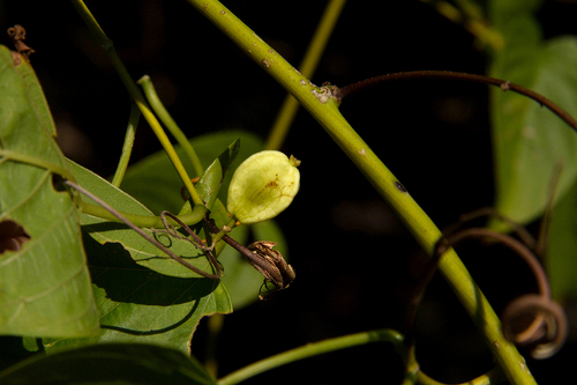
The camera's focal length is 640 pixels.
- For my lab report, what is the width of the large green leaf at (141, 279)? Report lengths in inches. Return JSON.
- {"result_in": 1.6}
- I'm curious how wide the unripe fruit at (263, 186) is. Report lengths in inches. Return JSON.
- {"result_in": 0.4}
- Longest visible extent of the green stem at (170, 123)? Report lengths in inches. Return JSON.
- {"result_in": 0.8}
